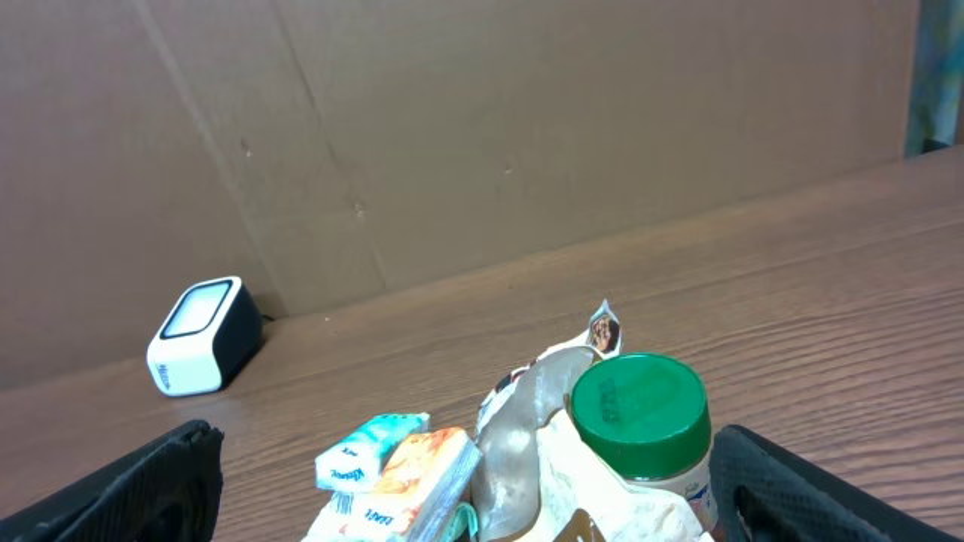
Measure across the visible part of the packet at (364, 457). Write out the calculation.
True size ≈ 8.7 cm
Endpoints: (321, 489), (427, 414)
Size in the image = sqrt((427 - 321)^2 + (489 - 414)^2) = 130 px
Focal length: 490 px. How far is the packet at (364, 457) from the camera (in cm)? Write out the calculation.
Depth = focal length * true size / size in the image = 490 * 8.7 / 130 = 32.8 cm
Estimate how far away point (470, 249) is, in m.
0.628
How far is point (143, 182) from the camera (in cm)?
59.8
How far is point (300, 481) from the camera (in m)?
0.373
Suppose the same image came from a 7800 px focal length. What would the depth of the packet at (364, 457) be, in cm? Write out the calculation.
Depth = focal length * true size / size in the image = 7800 * 8.7 / 130 = 522.0 cm
